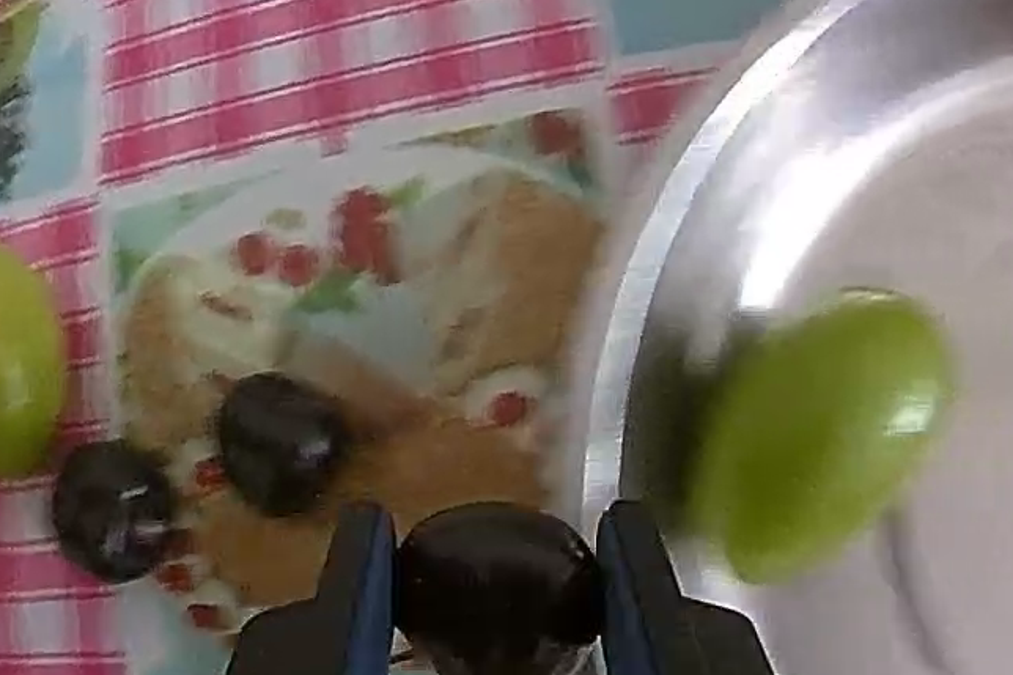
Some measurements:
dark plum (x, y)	x=497, y=604
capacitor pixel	Can't see any capacitor.
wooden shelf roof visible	0.
